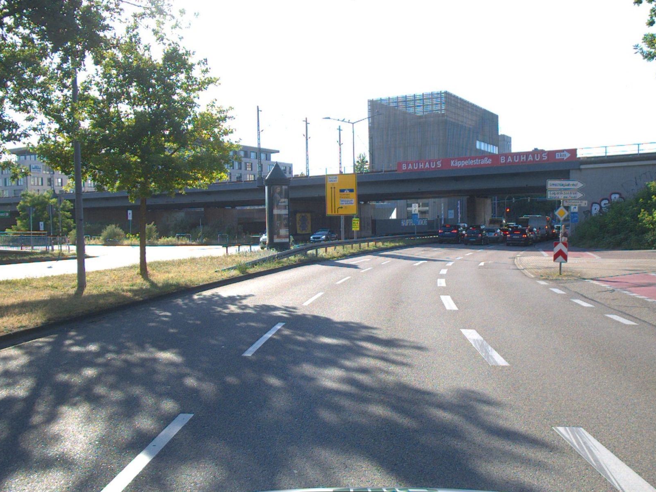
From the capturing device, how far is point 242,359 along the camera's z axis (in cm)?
842

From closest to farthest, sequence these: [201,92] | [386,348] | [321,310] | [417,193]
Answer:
[386,348]
[321,310]
[201,92]
[417,193]

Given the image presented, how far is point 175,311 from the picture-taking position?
13.3 metres

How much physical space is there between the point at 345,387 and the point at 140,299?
8264 mm

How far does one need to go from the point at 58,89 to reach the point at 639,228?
42428 mm

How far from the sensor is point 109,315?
1234 centimetres

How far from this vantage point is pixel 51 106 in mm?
14021

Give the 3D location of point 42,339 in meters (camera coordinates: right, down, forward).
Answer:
(-4.16, 1.30, 9.83)

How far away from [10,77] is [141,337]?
4962mm

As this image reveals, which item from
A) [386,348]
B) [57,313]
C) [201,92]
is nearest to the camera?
[386,348]

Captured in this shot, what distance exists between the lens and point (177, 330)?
10774 mm

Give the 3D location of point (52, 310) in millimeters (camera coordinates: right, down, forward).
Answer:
(-4793, 1074, 11713)

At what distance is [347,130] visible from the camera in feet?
161

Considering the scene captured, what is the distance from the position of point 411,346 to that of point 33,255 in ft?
89.6

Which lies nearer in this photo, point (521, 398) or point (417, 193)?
point (521, 398)

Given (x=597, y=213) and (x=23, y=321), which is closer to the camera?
(x=23, y=321)

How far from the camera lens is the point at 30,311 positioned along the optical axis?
1176cm

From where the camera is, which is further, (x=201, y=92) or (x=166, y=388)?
(x=201, y=92)

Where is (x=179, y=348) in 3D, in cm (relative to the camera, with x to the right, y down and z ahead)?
(-202, 134, 911)

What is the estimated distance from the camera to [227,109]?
2338 centimetres

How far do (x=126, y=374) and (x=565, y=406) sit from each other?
4.64m

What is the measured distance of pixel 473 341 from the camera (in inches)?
396

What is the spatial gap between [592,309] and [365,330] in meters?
6.45
